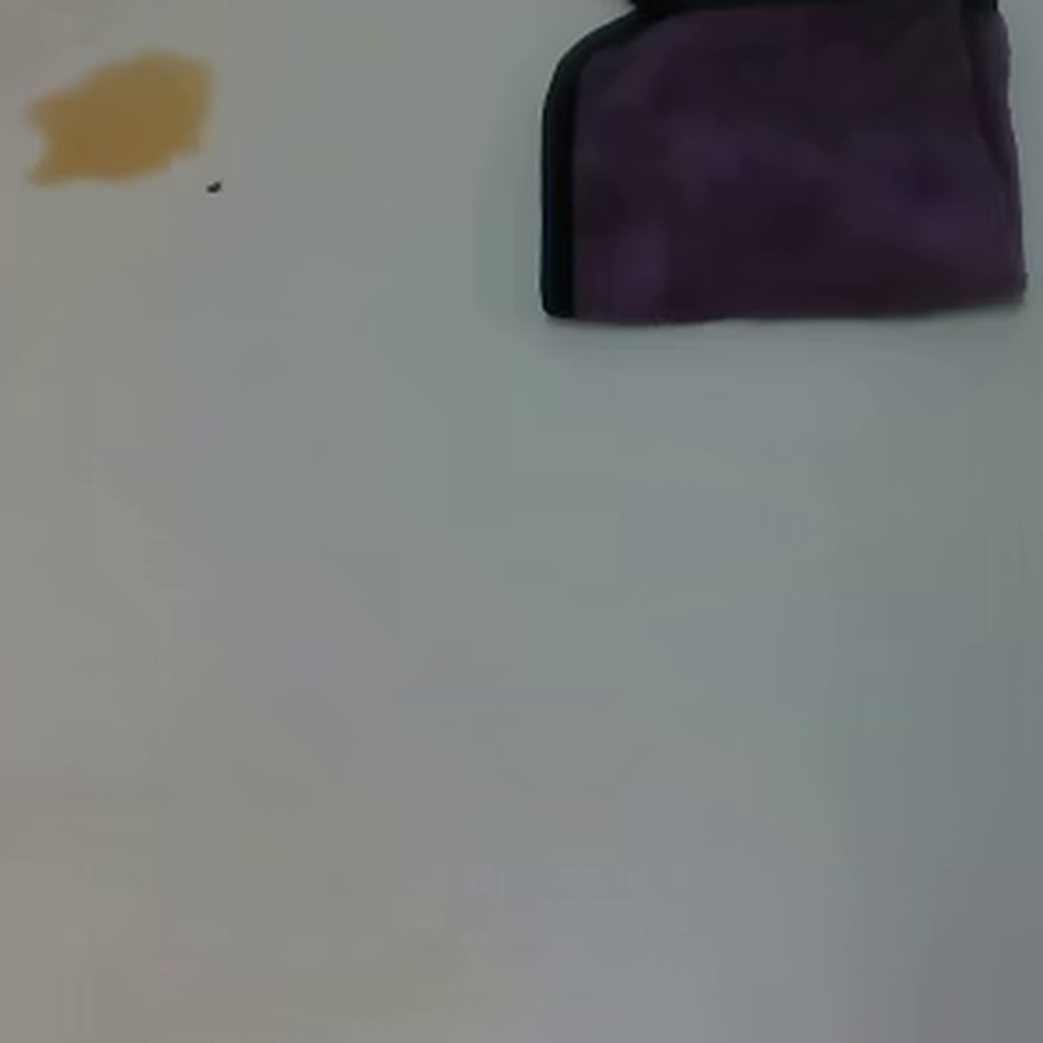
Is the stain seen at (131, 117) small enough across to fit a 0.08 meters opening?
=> Yes.
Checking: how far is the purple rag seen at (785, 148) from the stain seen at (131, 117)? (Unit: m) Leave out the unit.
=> 0.184
